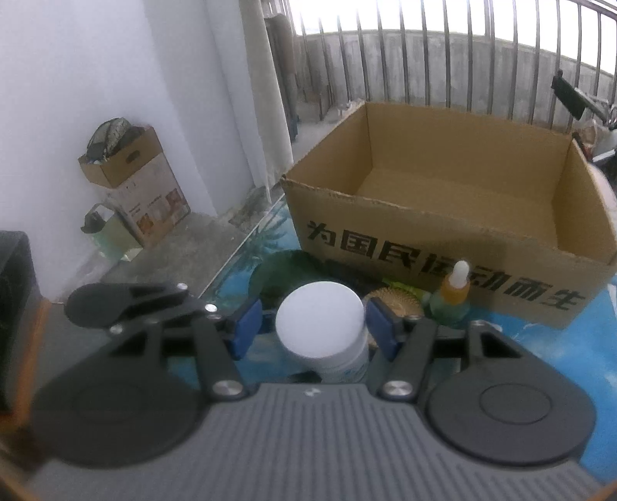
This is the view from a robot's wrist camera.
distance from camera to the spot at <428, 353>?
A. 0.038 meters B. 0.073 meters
B.
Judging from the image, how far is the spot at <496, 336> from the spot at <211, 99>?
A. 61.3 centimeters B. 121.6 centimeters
B.
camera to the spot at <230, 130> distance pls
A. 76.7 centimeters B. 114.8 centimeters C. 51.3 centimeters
B.
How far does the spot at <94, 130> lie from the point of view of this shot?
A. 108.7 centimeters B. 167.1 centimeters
A.
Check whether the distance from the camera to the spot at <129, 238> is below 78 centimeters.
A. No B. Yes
A.
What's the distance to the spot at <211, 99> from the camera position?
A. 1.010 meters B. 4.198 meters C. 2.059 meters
A.
